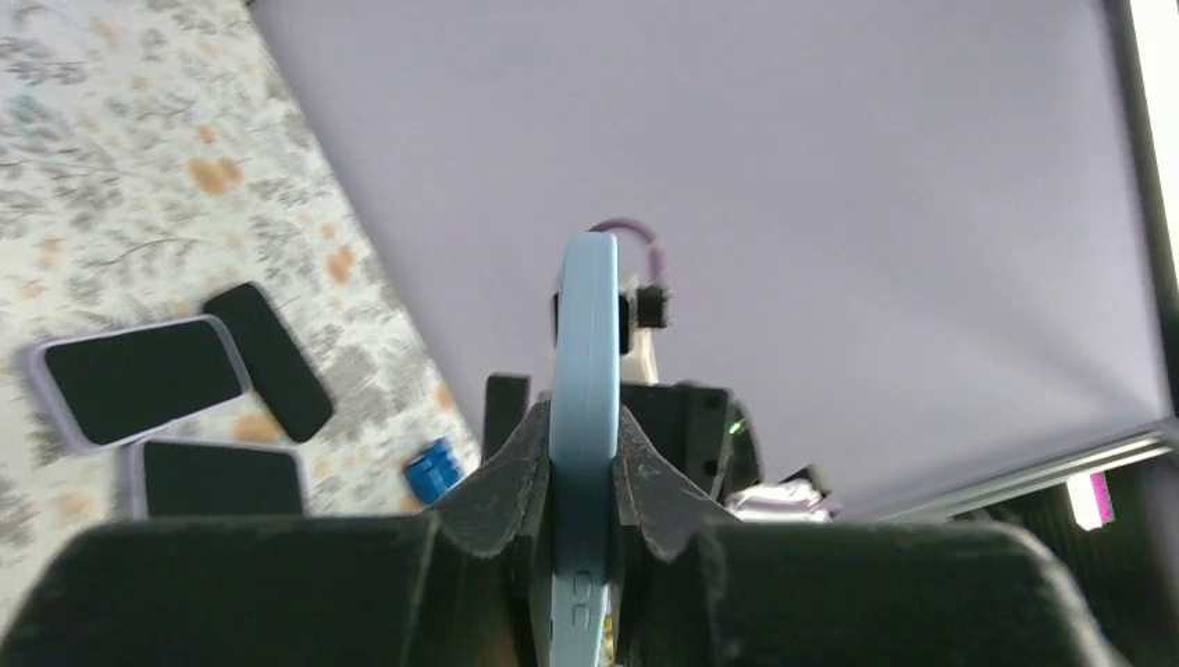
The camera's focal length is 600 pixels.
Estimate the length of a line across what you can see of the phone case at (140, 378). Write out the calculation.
True size ≈ 14.9 cm
Edges: (41, 404), (239, 353)
Apparent size = √((239 - 41)² + (404 - 353)²) = 204 px
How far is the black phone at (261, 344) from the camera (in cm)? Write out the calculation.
True size ≈ 15.0 cm
Edges: (226, 290), (317, 430)
Apparent size = √((317 - 226)² + (430 - 290)²) = 167 px
Depth = focal length · true size / apparent size = 600 · 15.0 / 167 = 53.9 cm
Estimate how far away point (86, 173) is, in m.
0.45
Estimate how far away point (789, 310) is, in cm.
83.3
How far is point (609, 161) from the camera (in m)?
0.80
